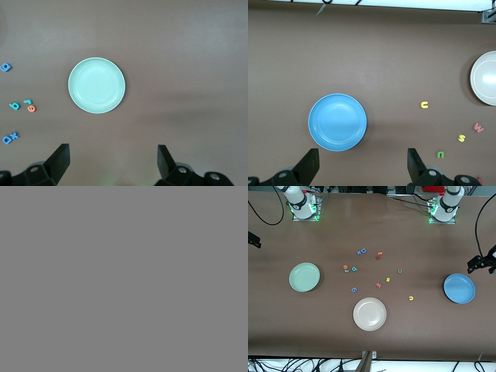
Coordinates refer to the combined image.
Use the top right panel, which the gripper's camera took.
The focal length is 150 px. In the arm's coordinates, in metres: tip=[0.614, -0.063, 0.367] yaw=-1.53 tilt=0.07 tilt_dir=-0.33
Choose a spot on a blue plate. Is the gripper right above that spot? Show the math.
Blue plate: pixel (337, 122)
Going straight down, the gripper lands at: (367, 110)
Error right in the image: about -0.107 m
Error up in the image: about -0.040 m
Image right, in the arm's axes = (cos(yaw), sin(yaw)) = (cos(-1.53), sin(-1.53)) = (0.041, -0.999)
Image up, in the arm's axes = (-sin(yaw), cos(yaw)) = (0.999, 0.041)
Move = error right * image right + error up * image up = -0.107 * (0.041, -0.999) + (-0.040) * (0.999, 0.041) = (-0.044, 0.105) m
Goal = tip + move = (0.614, -0.063) + (-0.044, 0.105) = (0.570, 0.042) m
Distance to move = sqrt((-0.044)^2 + 0.105^2) = 0.114 m
Lined up (within 0.02 m)? 0.114 >= 0.02, so no
